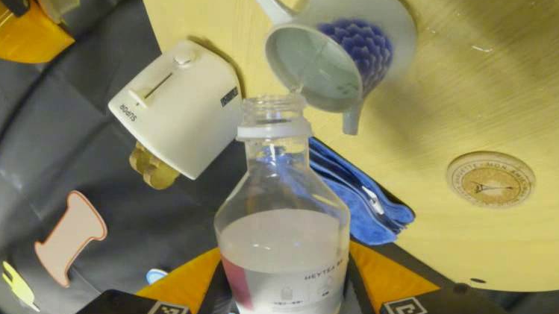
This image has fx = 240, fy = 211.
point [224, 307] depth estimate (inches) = 3.7
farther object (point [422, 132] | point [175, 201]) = point [175, 201]
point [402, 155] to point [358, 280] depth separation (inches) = 5.6
